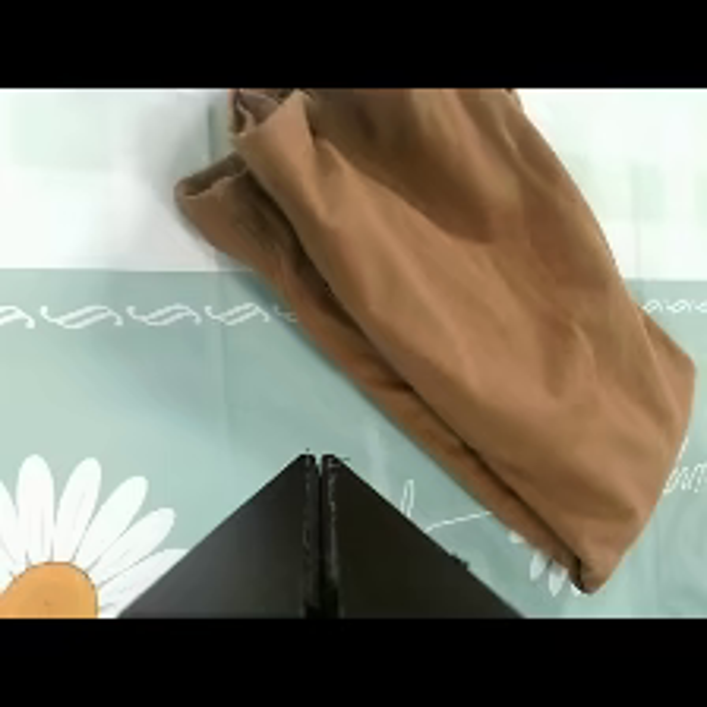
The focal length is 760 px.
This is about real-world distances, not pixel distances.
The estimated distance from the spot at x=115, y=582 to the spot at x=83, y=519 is 3 cm.
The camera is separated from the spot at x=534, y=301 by 41 cm.
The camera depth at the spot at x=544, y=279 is 42 cm.
